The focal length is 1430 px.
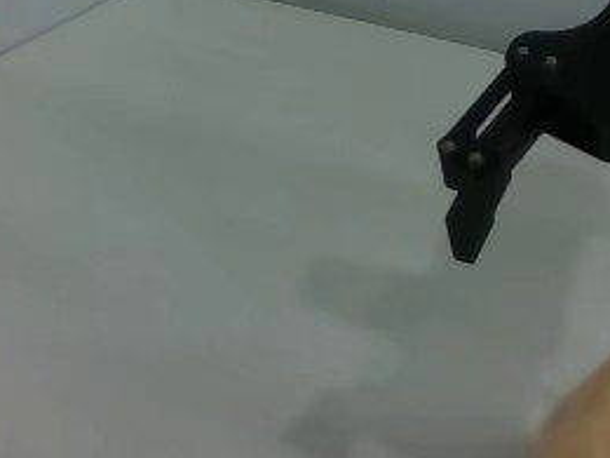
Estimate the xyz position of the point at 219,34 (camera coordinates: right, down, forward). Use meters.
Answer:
(-0.056, -0.128, 0.934)

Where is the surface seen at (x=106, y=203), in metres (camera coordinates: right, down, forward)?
(-0.094, -0.012, 0.674)

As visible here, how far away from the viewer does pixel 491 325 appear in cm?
62.6

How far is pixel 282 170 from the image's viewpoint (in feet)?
2.433

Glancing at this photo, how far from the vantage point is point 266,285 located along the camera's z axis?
624 mm

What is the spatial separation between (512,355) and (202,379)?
136 millimetres

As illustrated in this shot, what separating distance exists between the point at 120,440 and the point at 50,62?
0.376m

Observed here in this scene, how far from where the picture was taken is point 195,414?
1.740 feet

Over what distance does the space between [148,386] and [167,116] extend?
0.274 metres

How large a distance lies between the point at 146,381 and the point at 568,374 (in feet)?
0.584

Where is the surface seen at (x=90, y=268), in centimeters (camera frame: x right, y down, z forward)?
(-9.2, 1.7, 61.2)

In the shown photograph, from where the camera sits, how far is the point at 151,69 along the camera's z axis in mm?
852

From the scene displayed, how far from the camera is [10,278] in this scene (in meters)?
0.596

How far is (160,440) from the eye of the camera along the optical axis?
0.512 m

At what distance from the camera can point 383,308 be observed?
62.4cm

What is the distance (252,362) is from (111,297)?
0.230ft

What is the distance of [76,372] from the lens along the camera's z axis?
0.541m

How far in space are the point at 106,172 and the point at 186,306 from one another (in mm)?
131
